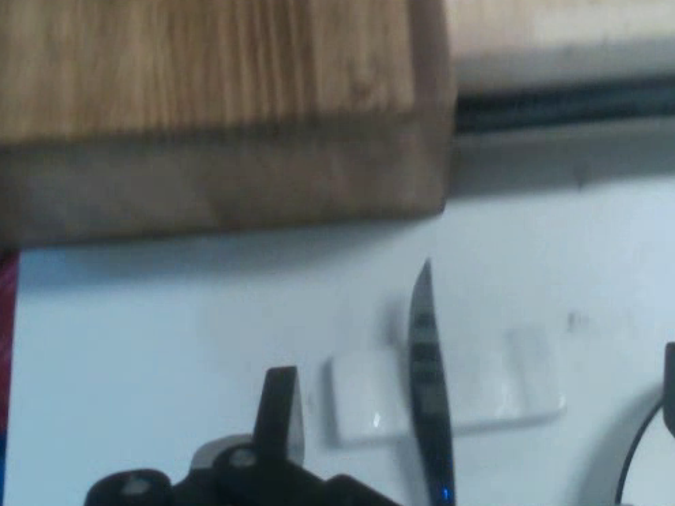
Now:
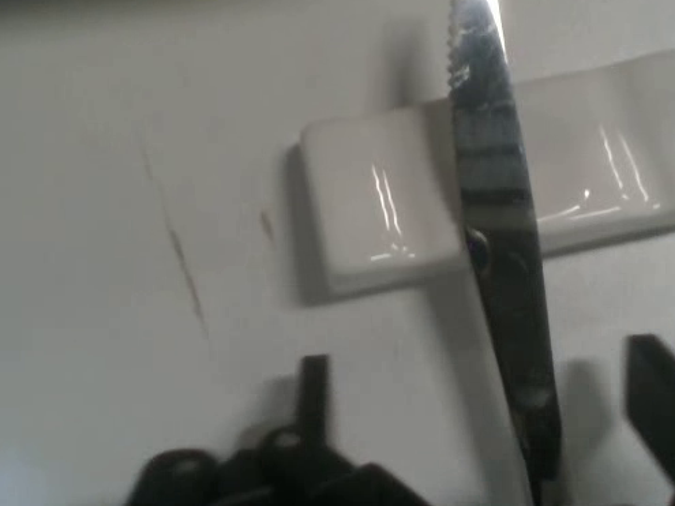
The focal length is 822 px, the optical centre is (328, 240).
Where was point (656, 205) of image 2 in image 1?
[518, 411]
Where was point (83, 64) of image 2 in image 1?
[221, 305]
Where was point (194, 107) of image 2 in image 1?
[277, 332]
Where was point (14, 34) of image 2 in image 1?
[186, 287]
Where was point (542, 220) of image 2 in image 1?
[455, 415]
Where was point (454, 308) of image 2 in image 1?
[411, 458]
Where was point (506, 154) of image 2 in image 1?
[437, 377]
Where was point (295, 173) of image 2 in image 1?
[329, 373]
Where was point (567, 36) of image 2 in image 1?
[486, 305]
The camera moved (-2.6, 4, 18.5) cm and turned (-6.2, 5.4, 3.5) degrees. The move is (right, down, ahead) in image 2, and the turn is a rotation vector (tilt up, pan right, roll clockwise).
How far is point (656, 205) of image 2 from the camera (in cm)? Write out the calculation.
Same point in image 1: (518, 411)
Lens distortion: small
With the camera's turn undone = (518, 411) rotated by (6.2, -5.4, -3.5) degrees = (443, 309)
Shift in x = 443 - 656 = -213 px
Pixels from centre = 443 - 328 = 115 px
Depth = (focal length · move right - pixels from centre · move ahead) / shift = (822 · (-2.6) - 115 · 18.5) / (-213) = (-2137.2 - 2127.5) / (-213) = -4264.7 / (-213) = 20.0 cm
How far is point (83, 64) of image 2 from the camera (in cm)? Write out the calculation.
Same point in image 1: (221, 305)
Lens distortion: small
With the camera's turn undone = (221, 305) rotated by (6.2, -5.4, -3.5) degrees = (143, 225)
Shift in y = 225 - 64 = 161 px
Pixels from centre = 225 - 240 = -15 px
Depth = (focal length · move down - pixels from centre · move ahead) / shift = (822 · 4 - (-15) · 18.5) / 161 = (3288 - (-277.5)) / 161 = 3565.5 / 161 = 22.1 cm
